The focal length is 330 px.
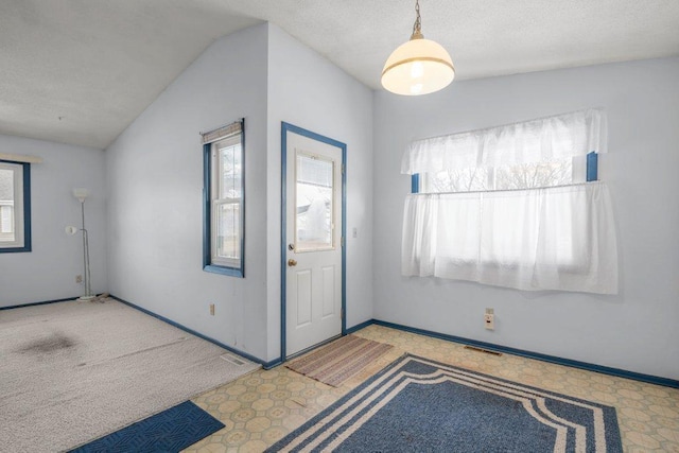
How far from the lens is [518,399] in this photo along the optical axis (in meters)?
2.38

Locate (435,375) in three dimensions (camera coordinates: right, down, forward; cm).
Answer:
(80, 124, 277)

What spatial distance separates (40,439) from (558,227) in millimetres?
3981

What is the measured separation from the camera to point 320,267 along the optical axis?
11.2 ft

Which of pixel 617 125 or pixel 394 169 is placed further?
pixel 394 169

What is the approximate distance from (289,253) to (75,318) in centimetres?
338

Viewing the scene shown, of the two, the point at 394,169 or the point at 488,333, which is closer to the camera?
the point at 488,333

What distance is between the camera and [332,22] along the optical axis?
9.06 ft

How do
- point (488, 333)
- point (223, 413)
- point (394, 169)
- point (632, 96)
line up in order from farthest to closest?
1. point (394, 169)
2. point (488, 333)
3. point (632, 96)
4. point (223, 413)

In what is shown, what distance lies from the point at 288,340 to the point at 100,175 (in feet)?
15.9

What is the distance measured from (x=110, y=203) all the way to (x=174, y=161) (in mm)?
2389

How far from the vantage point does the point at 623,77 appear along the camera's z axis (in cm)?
271

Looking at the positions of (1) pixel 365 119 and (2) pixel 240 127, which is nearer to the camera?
(2) pixel 240 127

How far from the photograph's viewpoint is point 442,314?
358 centimetres

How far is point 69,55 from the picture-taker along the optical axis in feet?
11.2

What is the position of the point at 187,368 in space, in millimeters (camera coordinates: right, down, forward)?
(-1311, 1224, 2850)

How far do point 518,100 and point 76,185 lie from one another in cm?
642

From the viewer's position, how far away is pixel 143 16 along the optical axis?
296 cm

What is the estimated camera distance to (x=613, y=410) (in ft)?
7.36

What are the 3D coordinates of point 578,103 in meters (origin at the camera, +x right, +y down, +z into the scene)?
(2.07, -1.06, 2.86)

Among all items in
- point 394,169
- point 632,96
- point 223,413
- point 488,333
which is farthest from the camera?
point 394,169

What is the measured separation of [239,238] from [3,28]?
2773 mm

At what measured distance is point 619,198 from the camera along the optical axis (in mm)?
2715
